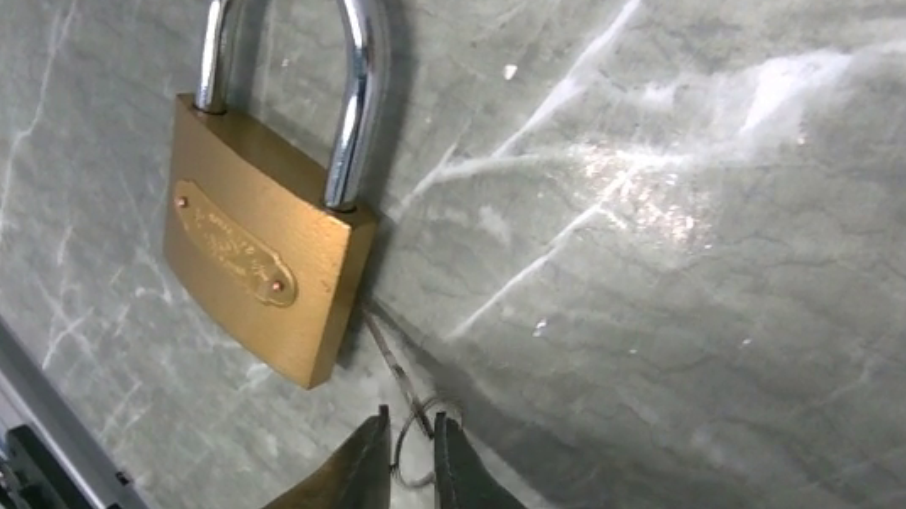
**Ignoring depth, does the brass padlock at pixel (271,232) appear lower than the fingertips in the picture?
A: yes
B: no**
B

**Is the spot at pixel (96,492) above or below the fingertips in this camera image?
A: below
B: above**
A

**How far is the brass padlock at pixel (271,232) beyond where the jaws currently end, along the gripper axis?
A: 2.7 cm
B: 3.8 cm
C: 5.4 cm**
B

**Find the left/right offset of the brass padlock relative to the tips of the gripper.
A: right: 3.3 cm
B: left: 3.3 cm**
B

